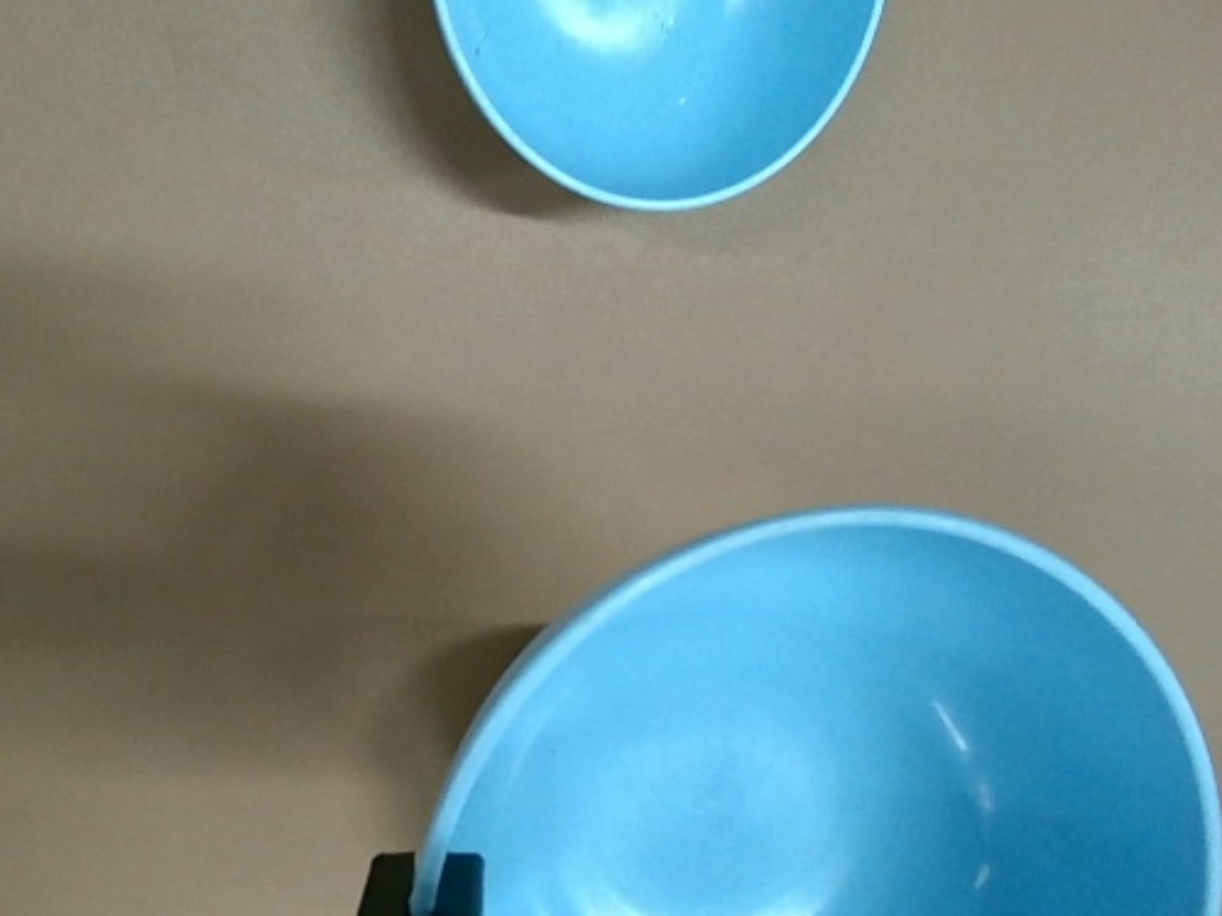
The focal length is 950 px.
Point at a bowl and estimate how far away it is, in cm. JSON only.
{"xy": [858, 777], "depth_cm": 17.8}
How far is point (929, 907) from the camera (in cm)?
17.8
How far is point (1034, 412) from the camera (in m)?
0.41
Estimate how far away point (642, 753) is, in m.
0.18
